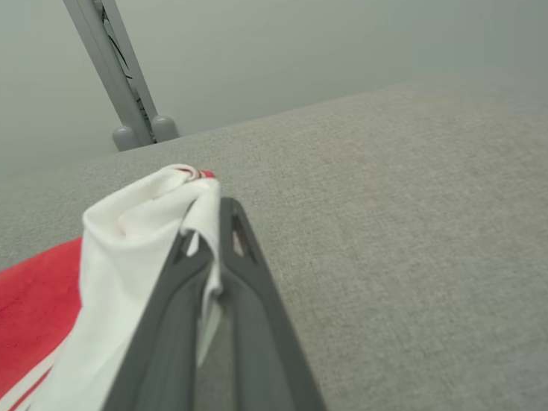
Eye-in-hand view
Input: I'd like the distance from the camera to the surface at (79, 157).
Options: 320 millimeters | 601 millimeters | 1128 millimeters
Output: 601 millimeters
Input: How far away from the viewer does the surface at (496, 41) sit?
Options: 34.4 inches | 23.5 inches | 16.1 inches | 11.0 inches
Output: 23.5 inches
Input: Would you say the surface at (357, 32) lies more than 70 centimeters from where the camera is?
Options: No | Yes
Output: No
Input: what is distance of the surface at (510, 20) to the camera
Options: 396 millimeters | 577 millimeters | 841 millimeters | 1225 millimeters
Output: 577 millimeters
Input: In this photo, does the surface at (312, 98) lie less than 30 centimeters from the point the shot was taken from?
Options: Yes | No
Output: No
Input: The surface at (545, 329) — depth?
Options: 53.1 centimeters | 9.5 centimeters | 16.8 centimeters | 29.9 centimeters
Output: 16.8 centimeters
